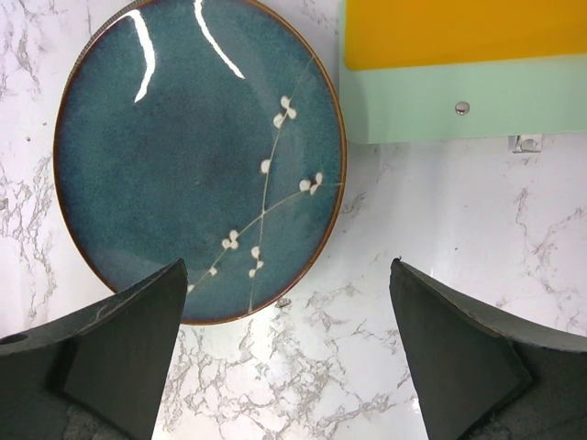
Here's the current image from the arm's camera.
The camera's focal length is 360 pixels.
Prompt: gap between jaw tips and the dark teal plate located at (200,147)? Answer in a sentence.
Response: Measured at the fingertips, my distance to the dark teal plate is 5.5 inches.

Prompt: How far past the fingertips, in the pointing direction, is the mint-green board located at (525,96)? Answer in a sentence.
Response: The fingertips would draw level with the mint-green board after a forward move of 4.1 inches.

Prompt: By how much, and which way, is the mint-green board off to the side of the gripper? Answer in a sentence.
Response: Measured left/right from the fingertips, the mint-green board sits 5.4 inches to the right.

